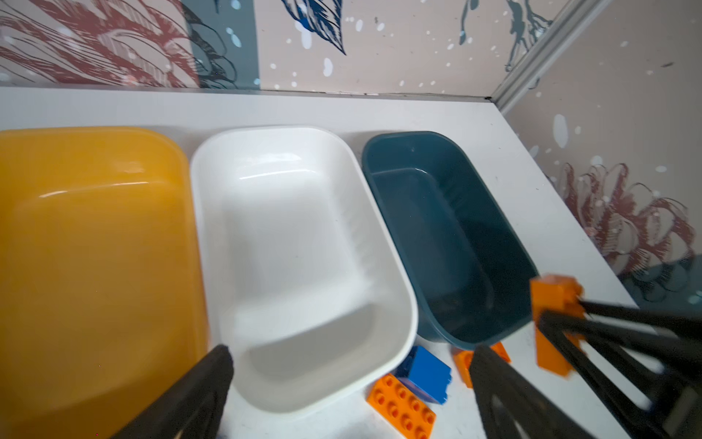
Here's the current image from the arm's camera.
Guess the length of the white tub at column 310, row 295. (in mm) A rough figure will do. Reply in plain English.
Answer: around 244 mm
I need the width of the white tub at column 310, row 295. (in mm) A rough figure will do. Reply in plain English.
Answer: Something like 163 mm.
The yellow tub at column 103, row 316 and the blue brick at column 422, row 372: distance? (in mm) A rough figure will do. Reply in plain English.
Answer: Roughly 281 mm in a straight line.
